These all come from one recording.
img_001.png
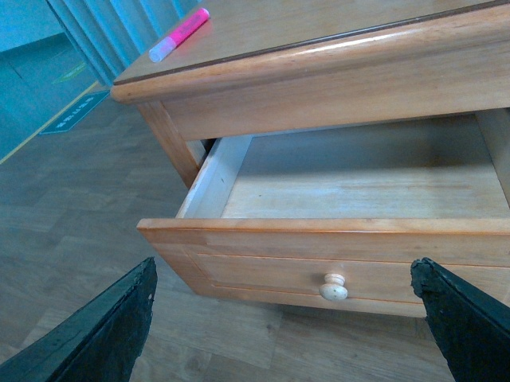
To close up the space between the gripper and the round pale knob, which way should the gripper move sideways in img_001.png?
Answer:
Right.
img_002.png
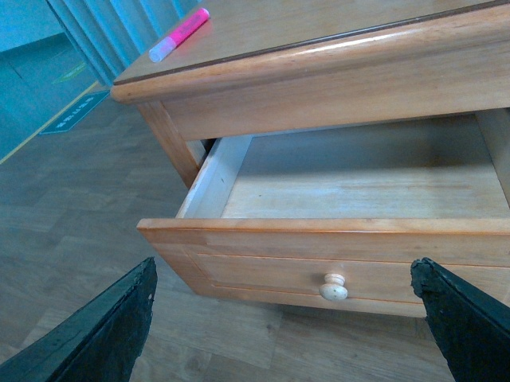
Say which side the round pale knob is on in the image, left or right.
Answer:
Right.
